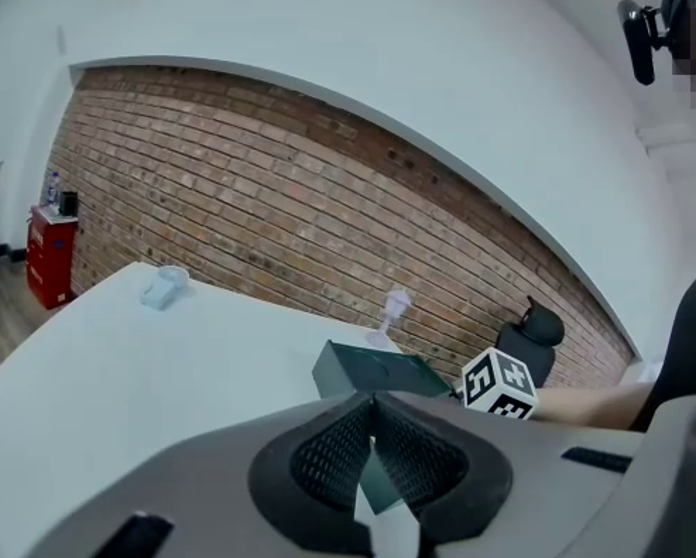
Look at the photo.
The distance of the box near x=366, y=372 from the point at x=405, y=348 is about 59.9 centimeters.
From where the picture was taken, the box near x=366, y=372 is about 32.6 centimeters away.
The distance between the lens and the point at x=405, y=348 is 86.5 centimeters.
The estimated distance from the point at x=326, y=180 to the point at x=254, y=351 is 62.4 centimeters.
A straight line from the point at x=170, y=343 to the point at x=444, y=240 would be 87.5 centimeters long.
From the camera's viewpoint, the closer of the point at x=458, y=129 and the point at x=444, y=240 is the point at x=458, y=129.
